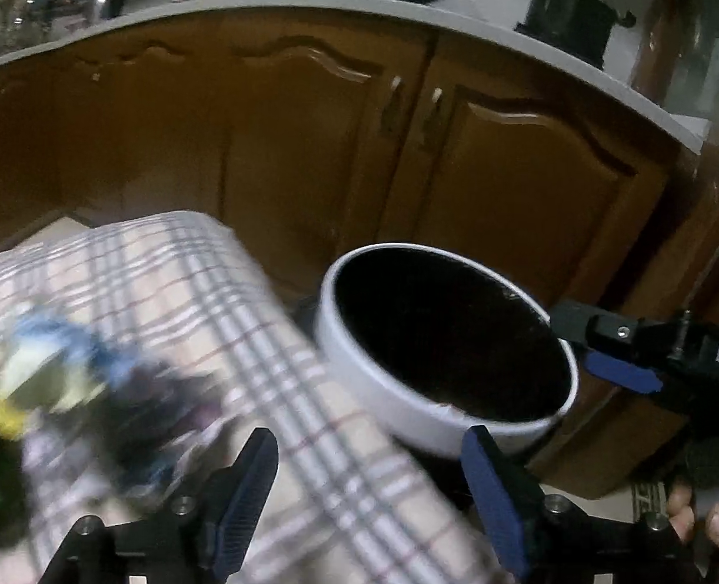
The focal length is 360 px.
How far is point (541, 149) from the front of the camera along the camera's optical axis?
52.9 centimetres

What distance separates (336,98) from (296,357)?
0.552 m

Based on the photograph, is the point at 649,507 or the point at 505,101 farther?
the point at 649,507

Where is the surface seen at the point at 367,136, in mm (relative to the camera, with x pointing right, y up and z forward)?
(12, 280, 619)

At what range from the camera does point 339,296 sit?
0.862ft

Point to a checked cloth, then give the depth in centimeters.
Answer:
[306, 409], 18.2 centimeters

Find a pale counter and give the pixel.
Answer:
[482, 26]

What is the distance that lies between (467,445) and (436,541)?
7.1cm

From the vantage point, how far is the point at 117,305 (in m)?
0.221

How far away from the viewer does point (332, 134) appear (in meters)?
0.640

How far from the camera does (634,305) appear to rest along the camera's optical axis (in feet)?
1.995

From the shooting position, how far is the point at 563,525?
6.0 centimetres

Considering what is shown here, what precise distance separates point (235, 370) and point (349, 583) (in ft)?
0.418

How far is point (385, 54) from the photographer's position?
1.728 ft

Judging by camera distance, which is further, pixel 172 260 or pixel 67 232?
pixel 67 232

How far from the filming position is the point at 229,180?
30.53 inches

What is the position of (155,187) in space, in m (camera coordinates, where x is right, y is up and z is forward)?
(-0.557, 0.302, 0.873)

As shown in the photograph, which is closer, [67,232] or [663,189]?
[663,189]

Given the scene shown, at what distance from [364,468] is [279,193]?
678 mm
